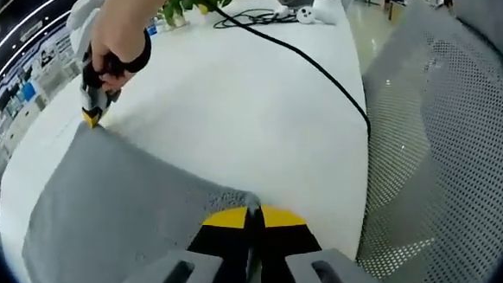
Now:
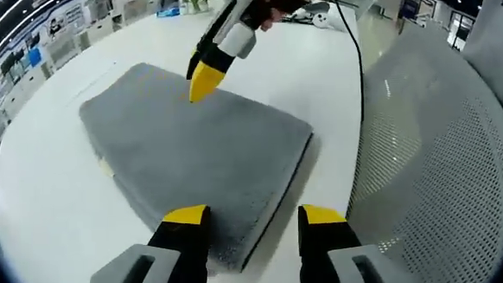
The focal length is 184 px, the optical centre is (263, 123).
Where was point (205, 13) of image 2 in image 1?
[181, 28]
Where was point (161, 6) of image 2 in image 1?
hidden
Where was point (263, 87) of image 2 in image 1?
[238, 111]
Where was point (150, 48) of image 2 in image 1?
hidden
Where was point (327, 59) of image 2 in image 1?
[317, 58]
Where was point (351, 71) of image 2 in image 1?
[348, 69]
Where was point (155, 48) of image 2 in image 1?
hidden
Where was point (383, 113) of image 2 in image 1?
[397, 122]
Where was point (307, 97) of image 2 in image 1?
[295, 116]
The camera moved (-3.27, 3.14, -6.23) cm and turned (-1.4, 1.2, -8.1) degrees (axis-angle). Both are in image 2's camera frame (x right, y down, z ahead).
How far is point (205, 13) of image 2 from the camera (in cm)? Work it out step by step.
Same point in image 1: (181, 28)
Lens distortion: too large to triangulate
Depth by eye: about 70.1 cm
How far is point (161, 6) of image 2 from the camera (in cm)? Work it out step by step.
Same point in image 1: hidden, so can't triangulate
Depth by eye: about 74.3 cm
